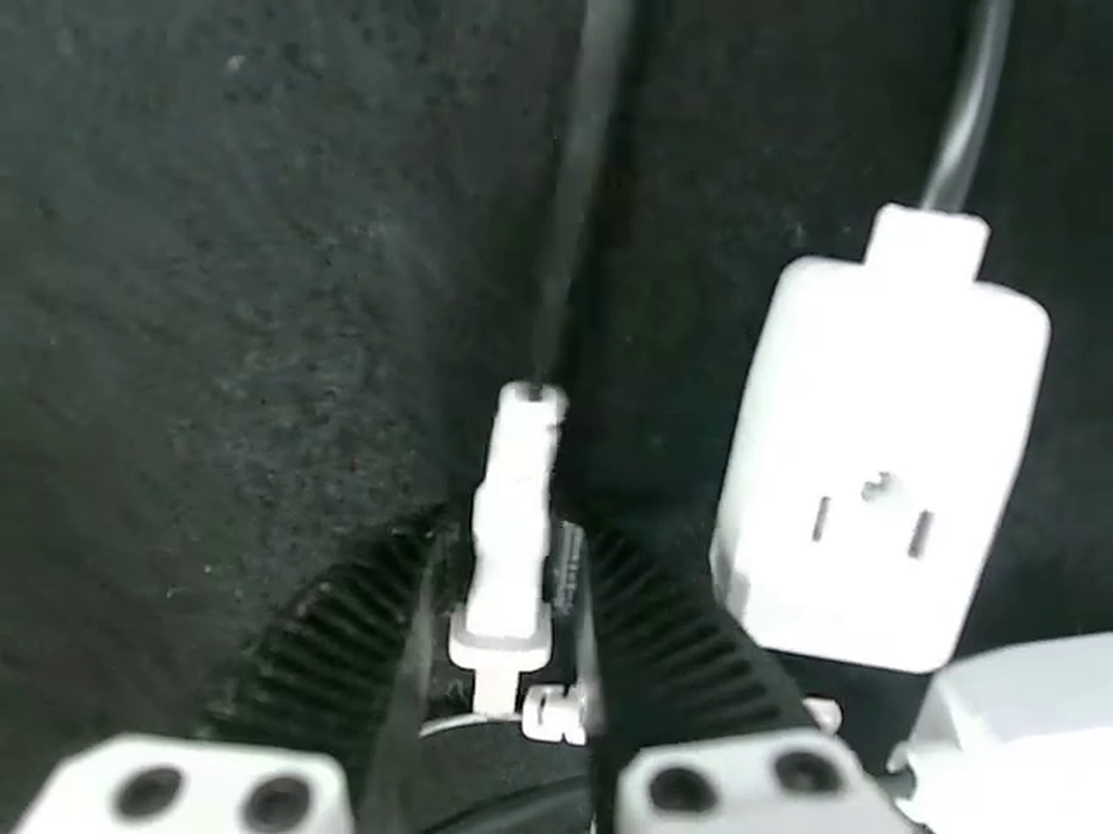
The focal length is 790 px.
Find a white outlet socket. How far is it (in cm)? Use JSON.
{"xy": [877, 469], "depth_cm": 9.4}
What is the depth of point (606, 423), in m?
0.115
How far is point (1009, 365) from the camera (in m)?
0.089
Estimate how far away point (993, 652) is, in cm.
12.6
